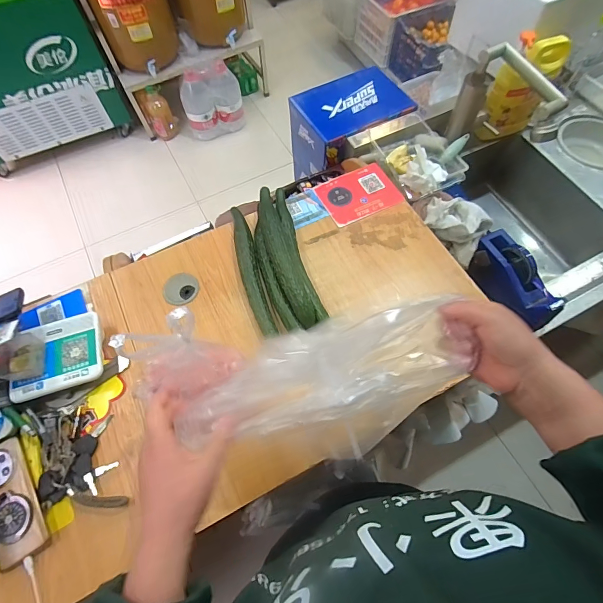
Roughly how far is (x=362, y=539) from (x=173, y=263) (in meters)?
0.562

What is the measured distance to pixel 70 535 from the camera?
1.630 ft

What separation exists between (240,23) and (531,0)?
1.567m

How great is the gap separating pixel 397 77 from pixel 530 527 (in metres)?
2.195

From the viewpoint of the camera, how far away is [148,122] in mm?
1955

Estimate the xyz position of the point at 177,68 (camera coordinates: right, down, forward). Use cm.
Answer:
(-64.3, -121.3, 185.4)

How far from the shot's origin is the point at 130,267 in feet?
2.224

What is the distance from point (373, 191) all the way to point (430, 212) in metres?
0.125

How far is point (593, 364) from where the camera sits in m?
1.481

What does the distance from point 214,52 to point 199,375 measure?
2.038 m

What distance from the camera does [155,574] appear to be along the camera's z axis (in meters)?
0.293

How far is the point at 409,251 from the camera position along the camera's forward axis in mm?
692

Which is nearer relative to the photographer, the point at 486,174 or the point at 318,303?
the point at 318,303

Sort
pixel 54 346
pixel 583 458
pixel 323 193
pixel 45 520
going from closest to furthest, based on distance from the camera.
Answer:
pixel 583 458 < pixel 45 520 < pixel 54 346 < pixel 323 193

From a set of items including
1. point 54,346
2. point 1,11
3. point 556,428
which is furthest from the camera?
point 1,11

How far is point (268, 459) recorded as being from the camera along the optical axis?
0.532 meters

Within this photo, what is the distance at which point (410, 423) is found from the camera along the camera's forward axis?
27.59 inches

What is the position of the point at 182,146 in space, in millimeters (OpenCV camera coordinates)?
(-686, -892, 2050)

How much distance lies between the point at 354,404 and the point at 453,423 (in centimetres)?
47.9

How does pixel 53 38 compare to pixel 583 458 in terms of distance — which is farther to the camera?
pixel 53 38

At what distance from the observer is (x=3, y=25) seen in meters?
1.499

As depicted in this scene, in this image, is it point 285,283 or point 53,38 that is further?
point 53,38

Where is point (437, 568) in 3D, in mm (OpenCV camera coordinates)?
(88, 174, 232)
